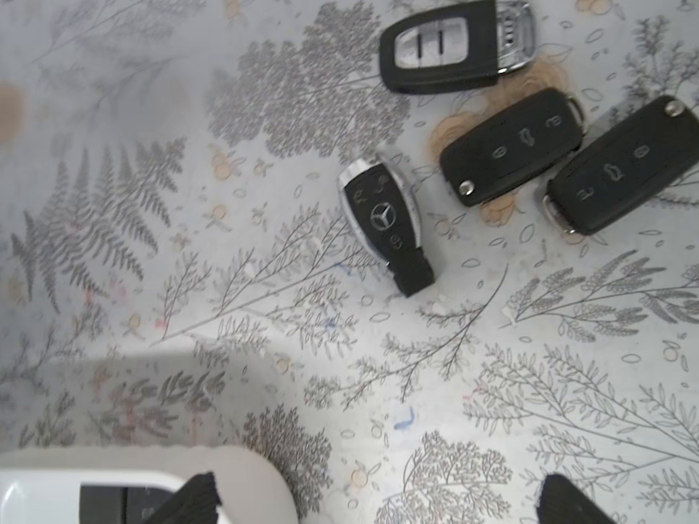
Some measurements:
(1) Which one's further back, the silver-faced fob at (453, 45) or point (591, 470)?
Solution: The silver-faced fob at (453, 45) is deeper.
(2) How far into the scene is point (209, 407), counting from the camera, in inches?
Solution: I'd estimate 9.0 inches.
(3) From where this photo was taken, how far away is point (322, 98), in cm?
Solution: That's 22.4 centimetres.
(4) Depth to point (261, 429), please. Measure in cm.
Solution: Looks like 21.6 centimetres.
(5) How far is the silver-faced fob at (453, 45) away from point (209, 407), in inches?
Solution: Around 9.2 inches.
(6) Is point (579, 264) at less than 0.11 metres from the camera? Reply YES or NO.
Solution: NO.
